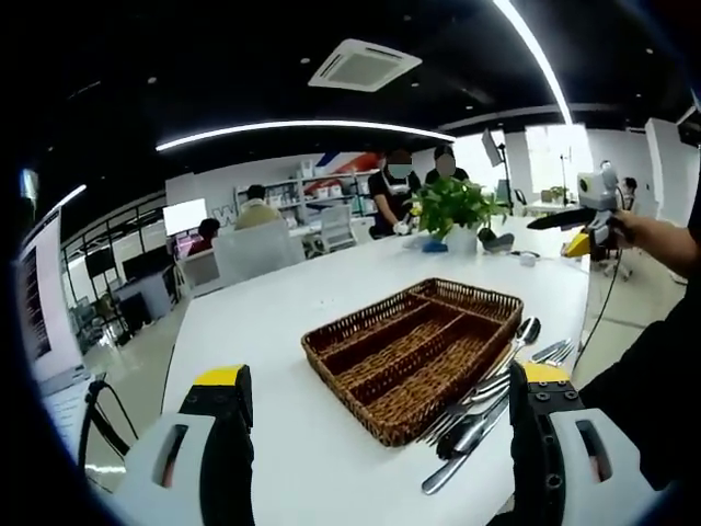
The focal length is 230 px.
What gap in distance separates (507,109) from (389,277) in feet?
16.018

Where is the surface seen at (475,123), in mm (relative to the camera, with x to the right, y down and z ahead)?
(2263, -3137, 3884)

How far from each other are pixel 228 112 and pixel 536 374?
354.8 cm

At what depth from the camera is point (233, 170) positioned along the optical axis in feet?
11.501

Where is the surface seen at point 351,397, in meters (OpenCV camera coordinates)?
(-0.022, 0.146, 0.235)

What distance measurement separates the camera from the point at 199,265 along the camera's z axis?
4.951 feet

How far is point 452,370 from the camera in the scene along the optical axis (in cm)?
30.4

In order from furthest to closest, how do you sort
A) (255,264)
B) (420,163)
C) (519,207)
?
(420,163)
(519,207)
(255,264)

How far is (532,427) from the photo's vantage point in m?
0.051

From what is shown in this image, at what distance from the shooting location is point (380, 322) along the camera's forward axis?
0.467 meters

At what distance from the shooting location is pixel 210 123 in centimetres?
214.0

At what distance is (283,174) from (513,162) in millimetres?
4730

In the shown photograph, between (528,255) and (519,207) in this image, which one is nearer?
(528,255)

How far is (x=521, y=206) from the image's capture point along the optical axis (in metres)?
2.714

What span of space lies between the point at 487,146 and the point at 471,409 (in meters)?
2.226

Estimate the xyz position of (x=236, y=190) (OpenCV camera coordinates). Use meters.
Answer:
(-2.466, -1.448, 3.548)

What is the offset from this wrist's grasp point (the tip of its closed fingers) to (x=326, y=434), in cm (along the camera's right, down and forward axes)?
(-5.2, 15.4, 10.6)

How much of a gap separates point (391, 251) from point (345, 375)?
0.750m

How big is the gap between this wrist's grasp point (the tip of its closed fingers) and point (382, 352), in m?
0.268

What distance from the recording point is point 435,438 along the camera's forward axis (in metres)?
0.205

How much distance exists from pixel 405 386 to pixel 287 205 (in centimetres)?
429.3

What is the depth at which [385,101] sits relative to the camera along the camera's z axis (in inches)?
116.22

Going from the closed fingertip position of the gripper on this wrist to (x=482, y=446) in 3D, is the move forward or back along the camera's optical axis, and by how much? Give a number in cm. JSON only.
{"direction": "forward", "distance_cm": 5.6}

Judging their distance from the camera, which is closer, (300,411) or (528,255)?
(300,411)

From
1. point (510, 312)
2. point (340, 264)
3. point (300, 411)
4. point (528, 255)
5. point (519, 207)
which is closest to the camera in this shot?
point (300, 411)

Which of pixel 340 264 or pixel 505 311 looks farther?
pixel 340 264

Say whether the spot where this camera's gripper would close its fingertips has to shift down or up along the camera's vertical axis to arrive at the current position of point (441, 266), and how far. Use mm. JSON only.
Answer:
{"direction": "up", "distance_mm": 58}
